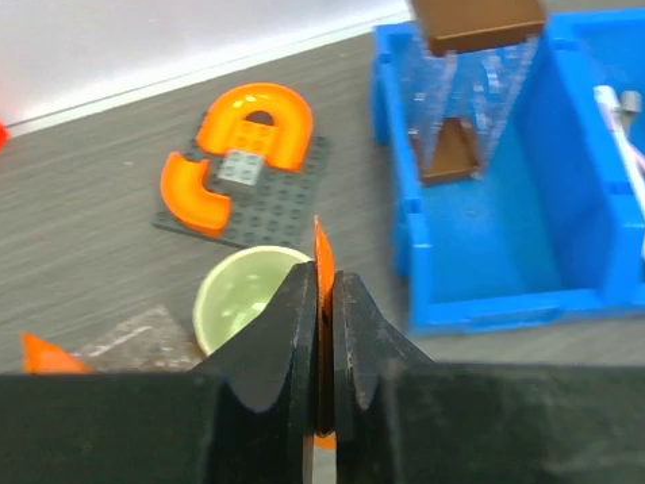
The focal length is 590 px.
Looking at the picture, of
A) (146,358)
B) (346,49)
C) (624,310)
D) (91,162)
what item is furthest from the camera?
(346,49)

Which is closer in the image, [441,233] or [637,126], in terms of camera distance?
[441,233]

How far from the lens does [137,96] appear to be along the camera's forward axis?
0.584 meters

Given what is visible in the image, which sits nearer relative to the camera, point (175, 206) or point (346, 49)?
point (175, 206)

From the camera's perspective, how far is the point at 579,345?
469mm

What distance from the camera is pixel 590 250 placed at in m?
0.435

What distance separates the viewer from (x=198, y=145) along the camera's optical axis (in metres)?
0.540

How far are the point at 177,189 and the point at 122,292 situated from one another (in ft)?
0.321

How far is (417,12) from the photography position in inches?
14.90

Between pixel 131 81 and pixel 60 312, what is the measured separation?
0.244 metres

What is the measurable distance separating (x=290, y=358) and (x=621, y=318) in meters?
0.464

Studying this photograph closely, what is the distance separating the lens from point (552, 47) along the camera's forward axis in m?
0.461

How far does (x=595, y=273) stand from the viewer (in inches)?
16.87

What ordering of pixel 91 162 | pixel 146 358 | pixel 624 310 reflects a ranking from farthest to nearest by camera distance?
1. pixel 91 162
2. pixel 624 310
3. pixel 146 358

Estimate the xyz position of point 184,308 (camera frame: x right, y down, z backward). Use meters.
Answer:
(-0.113, 0.054, -0.487)

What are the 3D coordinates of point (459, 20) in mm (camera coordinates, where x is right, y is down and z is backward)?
(87, -141, -363)

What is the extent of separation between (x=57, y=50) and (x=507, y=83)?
1.317 ft

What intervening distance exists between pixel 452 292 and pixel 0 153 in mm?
439

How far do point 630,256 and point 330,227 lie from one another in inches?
9.37

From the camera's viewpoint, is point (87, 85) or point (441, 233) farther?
point (87, 85)

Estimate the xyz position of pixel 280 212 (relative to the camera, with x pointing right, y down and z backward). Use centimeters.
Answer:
(-3.6, -2.6, -51.2)

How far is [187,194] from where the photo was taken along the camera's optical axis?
506 mm

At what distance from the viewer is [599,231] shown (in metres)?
0.417
